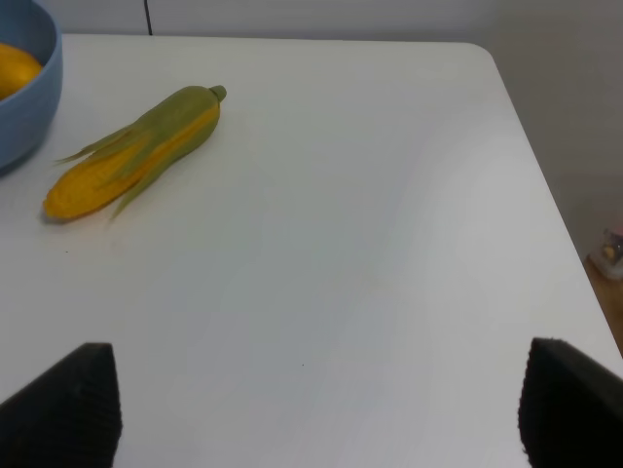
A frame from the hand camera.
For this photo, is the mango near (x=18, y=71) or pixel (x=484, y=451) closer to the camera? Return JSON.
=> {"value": "pixel (x=484, y=451)"}
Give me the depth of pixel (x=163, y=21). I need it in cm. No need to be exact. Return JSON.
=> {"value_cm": 65}
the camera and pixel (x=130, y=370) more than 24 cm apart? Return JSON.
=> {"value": true}
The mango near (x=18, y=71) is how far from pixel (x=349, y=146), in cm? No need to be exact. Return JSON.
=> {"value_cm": 29}
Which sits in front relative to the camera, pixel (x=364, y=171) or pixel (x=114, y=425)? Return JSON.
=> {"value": "pixel (x=114, y=425)"}
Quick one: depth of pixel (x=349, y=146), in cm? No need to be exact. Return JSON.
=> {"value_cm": 56}
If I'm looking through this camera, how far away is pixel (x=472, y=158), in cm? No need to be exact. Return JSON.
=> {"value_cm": 55}
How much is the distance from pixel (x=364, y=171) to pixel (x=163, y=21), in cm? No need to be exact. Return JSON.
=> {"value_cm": 30}
